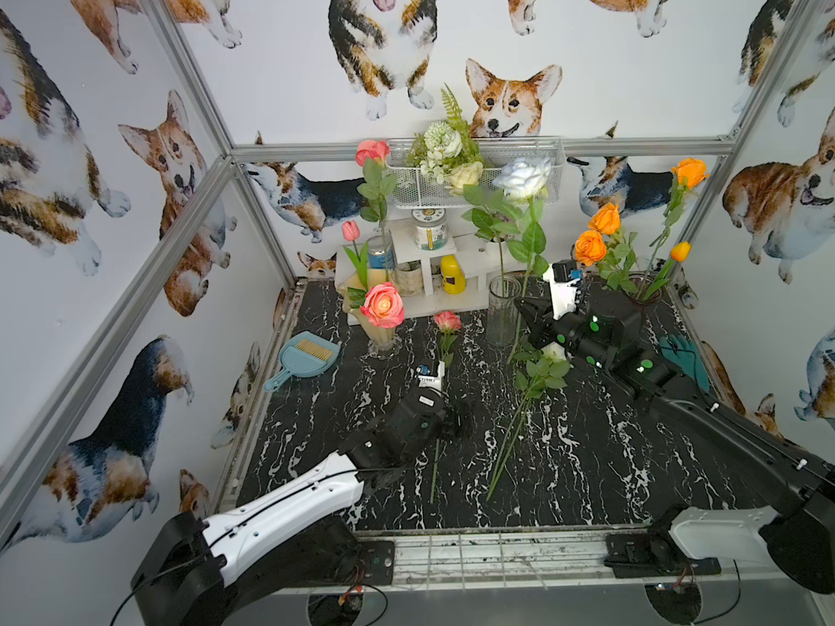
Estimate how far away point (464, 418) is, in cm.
71.9
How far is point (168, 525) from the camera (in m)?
0.43
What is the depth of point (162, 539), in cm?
42.6
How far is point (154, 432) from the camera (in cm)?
71.0
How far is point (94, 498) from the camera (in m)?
0.59
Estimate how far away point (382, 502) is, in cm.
82.4
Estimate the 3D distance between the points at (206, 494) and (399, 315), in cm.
60.7
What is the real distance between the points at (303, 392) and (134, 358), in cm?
37.8
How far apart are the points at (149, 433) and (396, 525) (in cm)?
47.9
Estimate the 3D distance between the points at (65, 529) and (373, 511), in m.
0.46
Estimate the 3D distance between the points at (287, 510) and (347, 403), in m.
0.51
